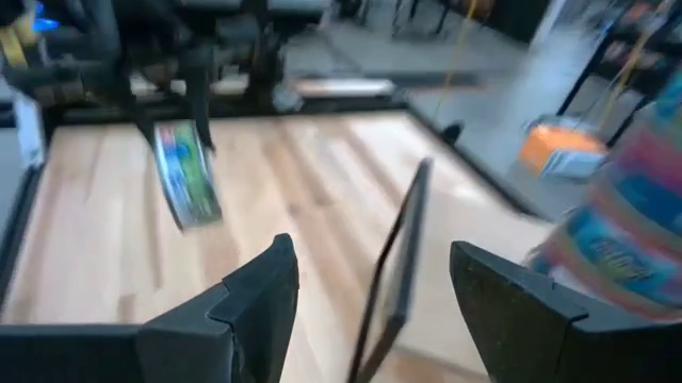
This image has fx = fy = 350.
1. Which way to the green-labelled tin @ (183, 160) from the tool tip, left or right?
left
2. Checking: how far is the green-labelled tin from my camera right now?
271 millimeters
